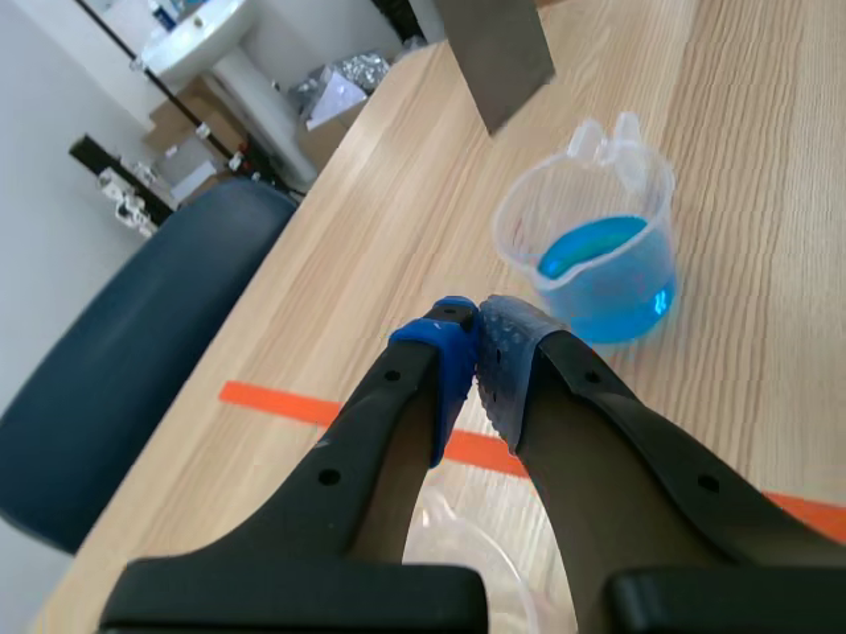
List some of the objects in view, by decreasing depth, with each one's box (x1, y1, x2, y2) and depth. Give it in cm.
cardboard box: [144, 78, 247, 160], 216.6 cm
cardboard box: [296, 100, 367, 172], 211.8 cm
white pedestal sink: [141, 0, 316, 186], 183.3 cm
dark blue chair: [0, 181, 296, 553], 51.3 cm
clear plastic measuring cup: [493, 112, 677, 343], 32.2 cm
orange tape strip: [219, 382, 846, 543], 31.4 cm
clear plastic measuring cup: [403, 487, 574, 634], 29.1 cm
blue liquid: [538, 217, 677, 343], 26.1 cm

